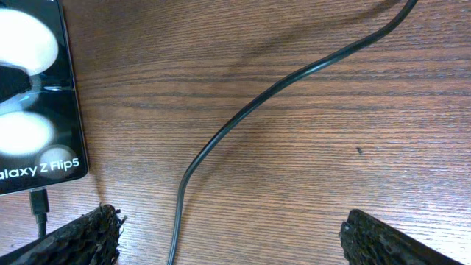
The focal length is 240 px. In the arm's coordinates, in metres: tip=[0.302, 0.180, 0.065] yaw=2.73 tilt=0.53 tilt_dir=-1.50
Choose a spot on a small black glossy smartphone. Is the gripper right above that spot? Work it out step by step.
Small black glossy smartphone: at (43, 152)
Going straight down, the gripper lands at: (261, 185)
Error right in the image ≈ -0.176 m
Error up in the image ≈ 0.020 m
Image right, in the arm's axes = (cos(yaw), sin(yaw)) = (cos(2.73), sin(2.73)) = (-0.916, 0.400)
Image up, in the arm's axes = (-sin(yaw), cos(yaw)) = (-0.400, -0.916)
Move = error right * image right + error up * image up = -0.176 * (-0.916, 0.400) + 0.020 * (-0.400, -0.916) = (0.153, -0.089) m
Goal = tip + move = (0.302, 0.180) + (0.153, -0.089) = (0.455, 0.091) m
Distance to move = sqrt(0.153^2 + (-0.089)^2) = 0.177 m
Lined up (within 0.02 m)? 0.177 >= 0.02, so no
